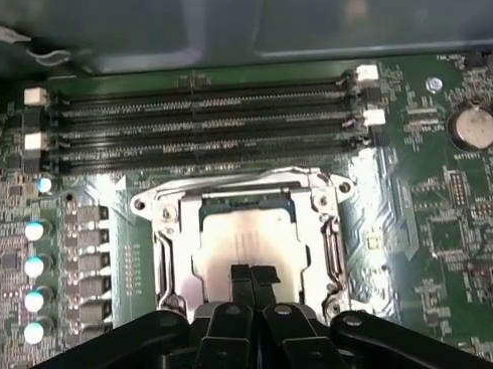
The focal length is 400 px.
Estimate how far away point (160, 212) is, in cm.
17.5
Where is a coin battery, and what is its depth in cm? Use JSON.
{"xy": [471, 127], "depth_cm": 18.7}
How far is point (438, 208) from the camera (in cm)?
18.5
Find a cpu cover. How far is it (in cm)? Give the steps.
Pixel: (179, 223)
Endpoints: (153, 240), (343, 246)
Span in the image = sqrt((343 - 153)**2 + (246 - 240)**2) = 190 px
True span ~ 8.4 cm
Distance = focal length * true span / span in the image = 400 * 8.4 / 190 = 17.7 cm
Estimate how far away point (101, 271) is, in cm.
17.5
